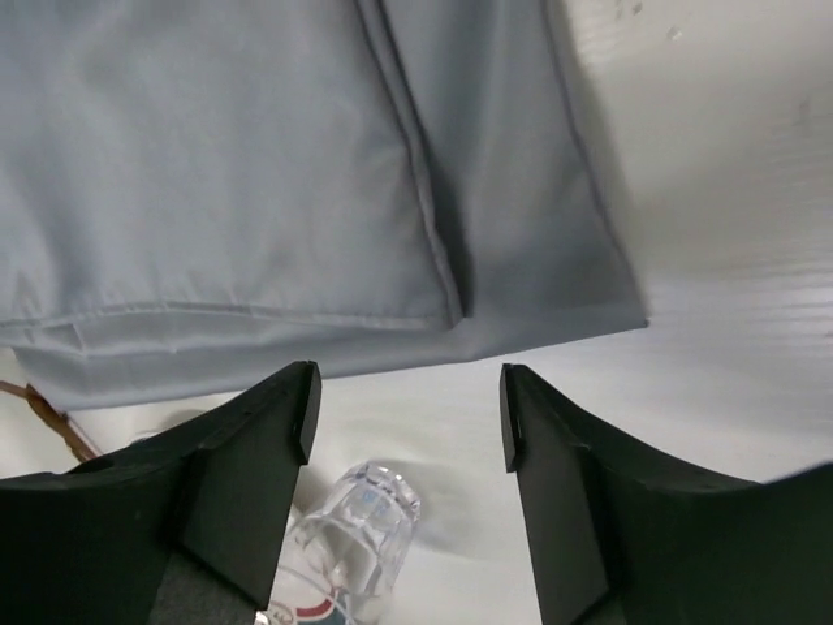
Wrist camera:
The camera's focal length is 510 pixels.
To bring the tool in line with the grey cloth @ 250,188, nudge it left.
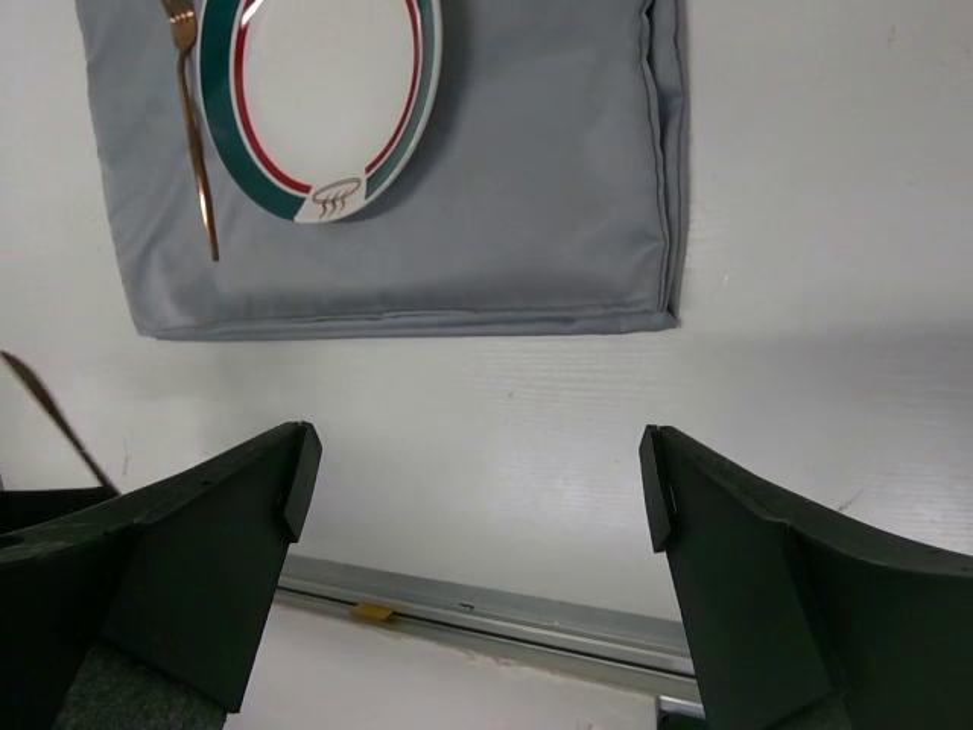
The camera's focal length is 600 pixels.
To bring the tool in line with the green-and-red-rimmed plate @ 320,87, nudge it left.
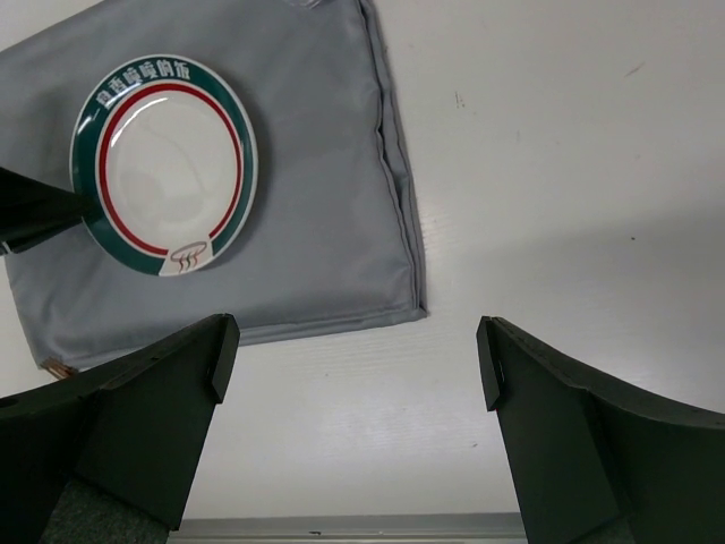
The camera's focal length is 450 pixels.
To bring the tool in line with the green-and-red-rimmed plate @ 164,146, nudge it left.
